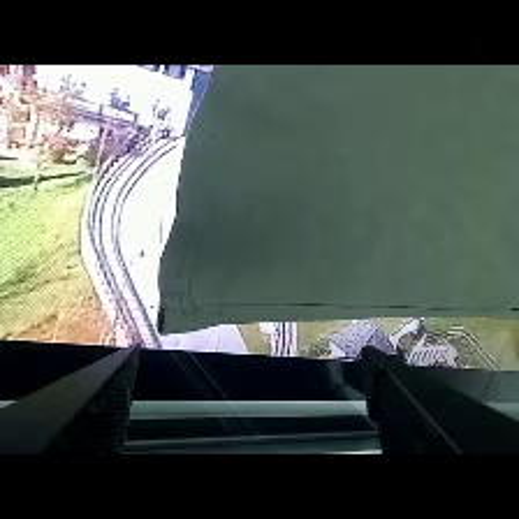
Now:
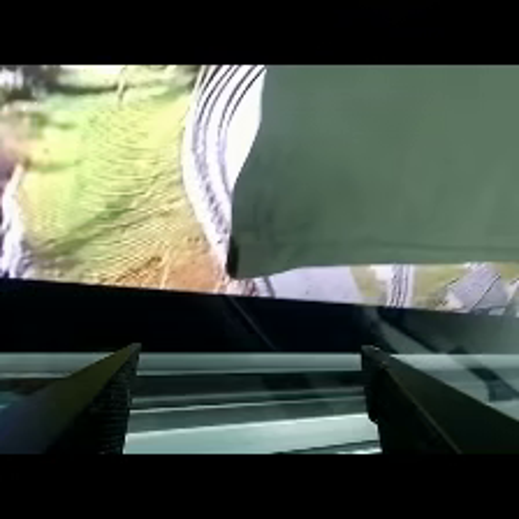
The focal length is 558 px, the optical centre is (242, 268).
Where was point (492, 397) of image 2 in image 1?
hidden
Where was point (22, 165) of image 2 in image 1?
out of view
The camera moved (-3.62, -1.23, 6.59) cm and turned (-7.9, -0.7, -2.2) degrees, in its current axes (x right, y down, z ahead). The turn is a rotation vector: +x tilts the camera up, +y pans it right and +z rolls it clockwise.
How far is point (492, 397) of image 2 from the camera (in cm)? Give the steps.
Match in image 1: hidden, so can't triangulate
Depth by eye ≈ 45.3 cm
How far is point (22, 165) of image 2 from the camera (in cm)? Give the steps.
Match in image 1: out of view, so can't triangulate
Depth by eye ≈ 18.6 cm
